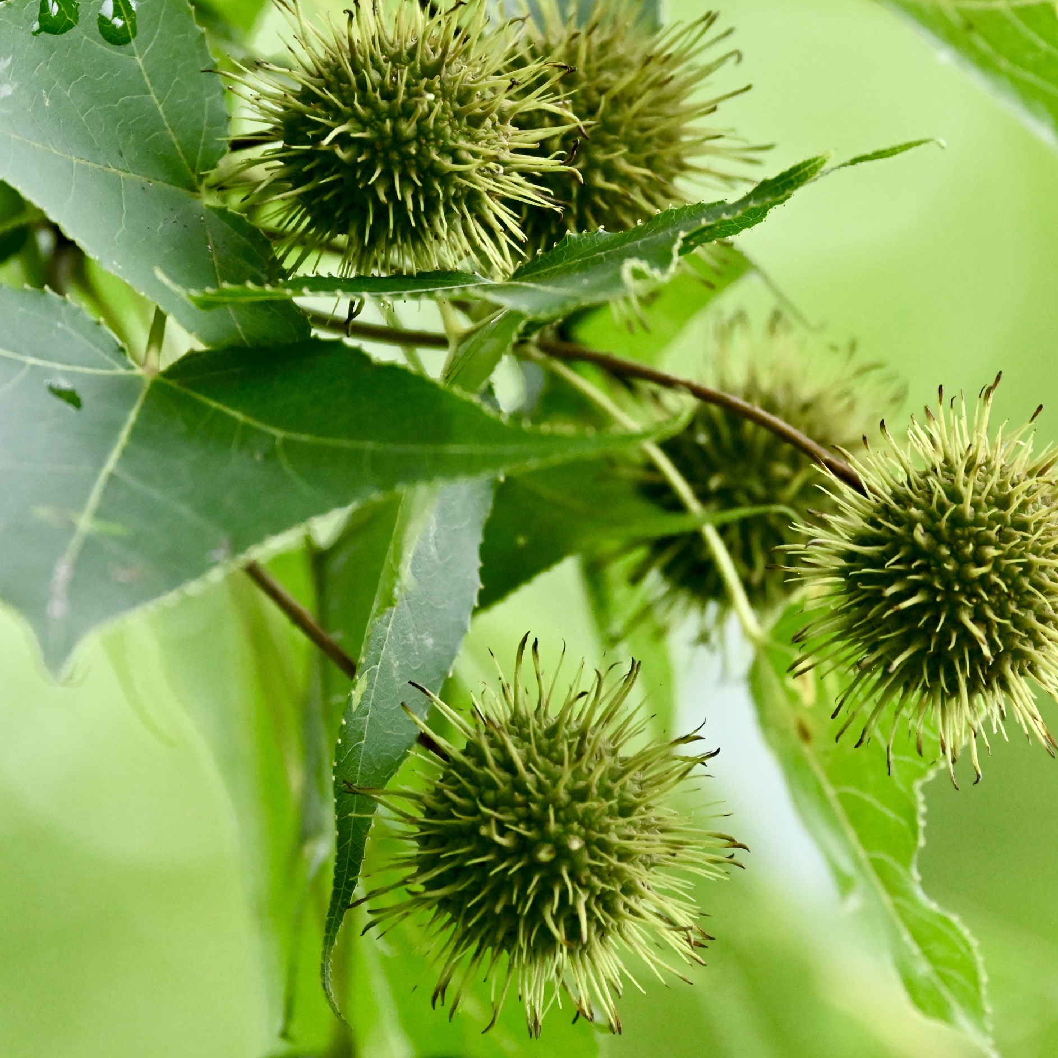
distance from camera to the sweetgum seed pod at pixel <964, 580>? -> About 24.2 centimeters from the camera.
Length of the straight line joining the green leaf at pixel <559, 265> and the sweetgum seed pod at pixel <964, 580>? -> Best guess: 5.5 centimeters.
Estimate how far from the lens the green leaf at pixel <559, 265> is. -> Depth: 22.5 centimeters.
